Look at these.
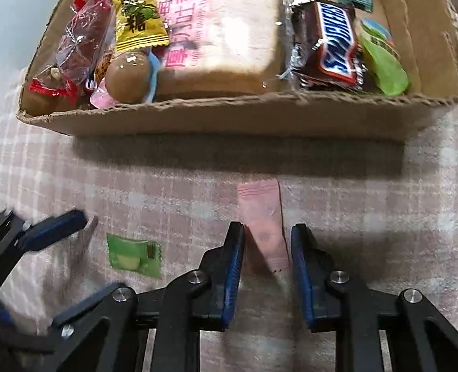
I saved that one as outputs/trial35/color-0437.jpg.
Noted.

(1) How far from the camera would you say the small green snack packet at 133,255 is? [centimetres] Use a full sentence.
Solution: The camera sees the small green snack packet at 133,255 at a depth of 15.0 cm.
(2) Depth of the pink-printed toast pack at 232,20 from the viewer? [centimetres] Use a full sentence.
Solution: Looking through the camera, the pink-printed toast pack at 232,20 is about 10.0 cm away.
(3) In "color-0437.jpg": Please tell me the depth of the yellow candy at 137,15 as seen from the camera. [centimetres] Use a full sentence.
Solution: The estimated depth of the yellow candy at 137,15 from the camera is 10.1 cm.
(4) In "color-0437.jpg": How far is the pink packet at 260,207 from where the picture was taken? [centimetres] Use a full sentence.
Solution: The depth of the pink packet at 260,207 is 13.1 cm.
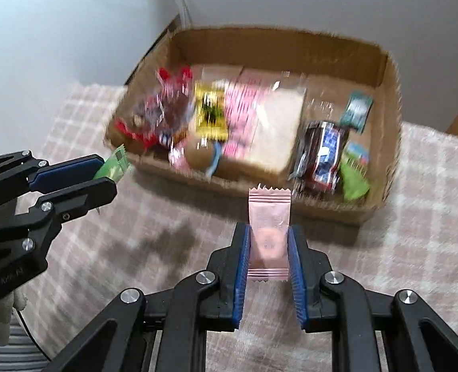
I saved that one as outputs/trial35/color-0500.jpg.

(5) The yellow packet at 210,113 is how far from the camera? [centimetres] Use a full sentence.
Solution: The distance from the camera to the yellow packet at 210,113 is 20.2 cm.
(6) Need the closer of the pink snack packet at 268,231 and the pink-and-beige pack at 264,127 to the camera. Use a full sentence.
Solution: In this photo, of the pink snack packet at 268,231 and the pink-and-beige pack at 264,127, the one closer to the camera is the pink snack packet.
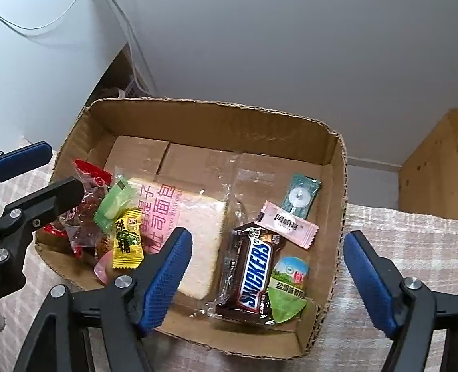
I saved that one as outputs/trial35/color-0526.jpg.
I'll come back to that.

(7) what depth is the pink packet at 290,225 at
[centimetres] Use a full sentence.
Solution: The pink packet at 290,225 lies at roughly 19.5 cm from the camera.
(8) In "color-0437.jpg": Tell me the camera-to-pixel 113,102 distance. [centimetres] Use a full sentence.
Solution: The range from the camera to pixel 113,102 is 11.7 cm.
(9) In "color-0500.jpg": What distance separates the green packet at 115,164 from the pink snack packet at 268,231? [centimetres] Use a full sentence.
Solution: Taking depth into account, the green packet at 115,164 and the pink snack packet at 268,231 are 10.6 cm apart.
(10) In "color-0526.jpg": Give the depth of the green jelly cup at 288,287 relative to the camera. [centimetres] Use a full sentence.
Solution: Looking through the camera, the green jelly cup at 288,287 is about 16.5 cm away.
